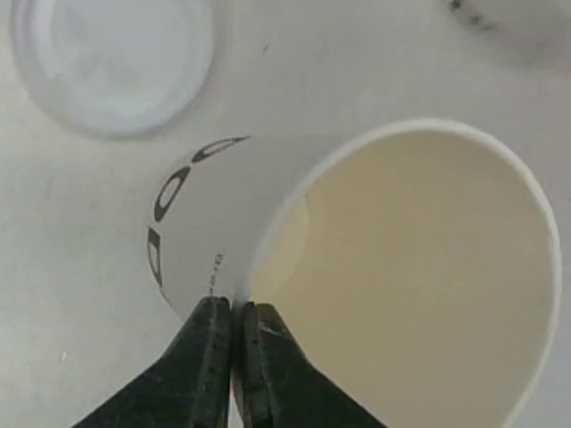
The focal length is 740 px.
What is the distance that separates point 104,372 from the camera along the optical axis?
37.9 centimetres

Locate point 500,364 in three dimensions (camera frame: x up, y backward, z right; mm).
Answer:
(-36, -181, 52)

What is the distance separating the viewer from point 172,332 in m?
0.388

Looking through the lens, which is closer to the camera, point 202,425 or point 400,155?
point 202,425

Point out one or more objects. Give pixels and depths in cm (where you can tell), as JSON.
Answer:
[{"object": "white lid", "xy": [115, 25], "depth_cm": 35.2}, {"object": "white paper cup", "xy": [404, 263]}]

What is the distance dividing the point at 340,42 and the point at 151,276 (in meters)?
0.159

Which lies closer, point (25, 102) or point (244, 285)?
point (244, 285)

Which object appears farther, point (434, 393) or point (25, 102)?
point (25, 102)

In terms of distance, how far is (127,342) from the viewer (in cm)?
38.0

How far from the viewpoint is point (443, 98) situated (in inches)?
16.54

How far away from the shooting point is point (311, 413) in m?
0.088

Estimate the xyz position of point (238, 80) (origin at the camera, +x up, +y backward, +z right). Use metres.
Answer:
(0.069, -0.384, -0.025)

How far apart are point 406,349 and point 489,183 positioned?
1.98 inches

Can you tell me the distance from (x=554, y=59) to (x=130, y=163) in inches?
9.92

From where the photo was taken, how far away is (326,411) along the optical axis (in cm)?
8.9

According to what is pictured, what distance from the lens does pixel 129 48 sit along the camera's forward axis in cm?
35.5

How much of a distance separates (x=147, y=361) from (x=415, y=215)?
231mm

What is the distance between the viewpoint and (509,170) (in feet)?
0.544
